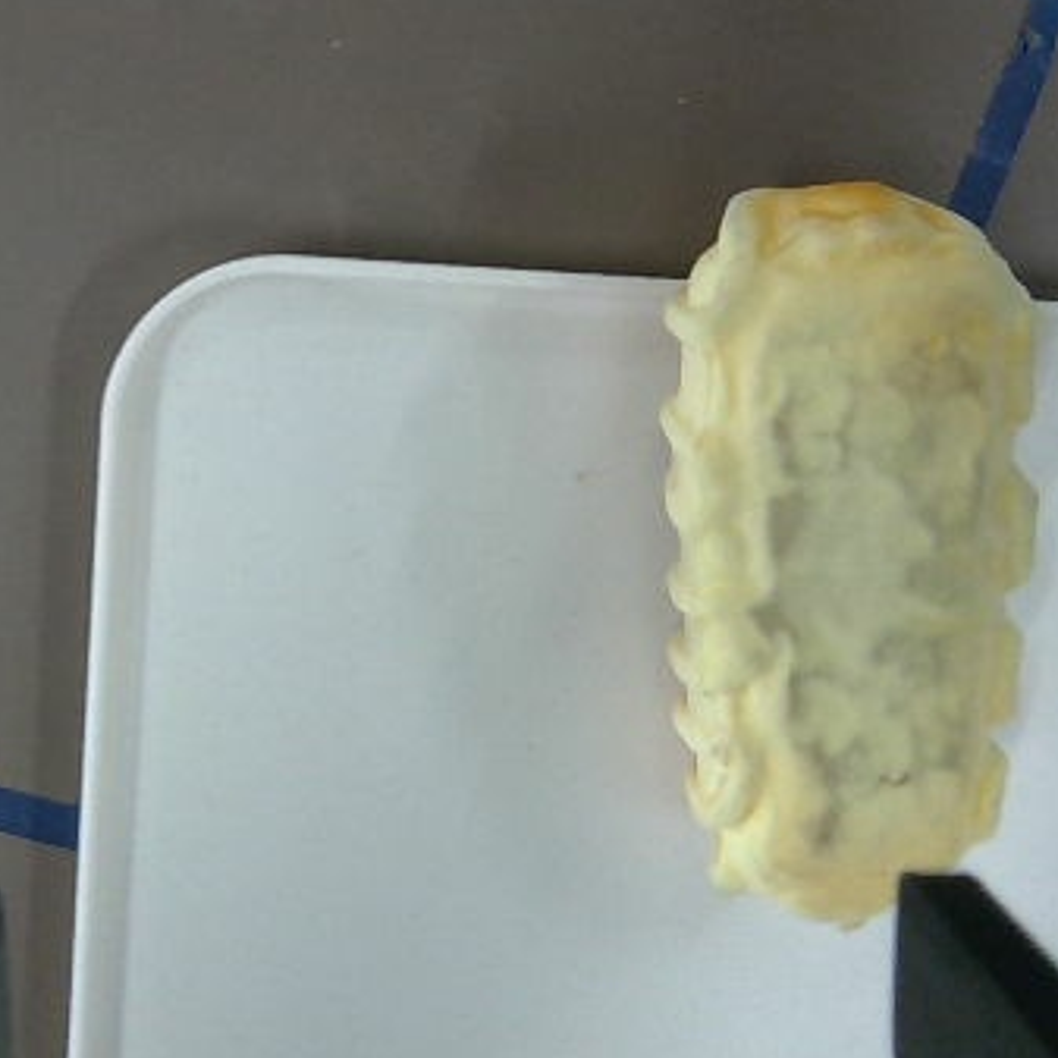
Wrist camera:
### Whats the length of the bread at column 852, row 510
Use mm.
147 mm

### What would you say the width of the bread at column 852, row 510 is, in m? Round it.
0.07 m

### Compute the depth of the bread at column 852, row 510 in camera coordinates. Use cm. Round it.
27 cm

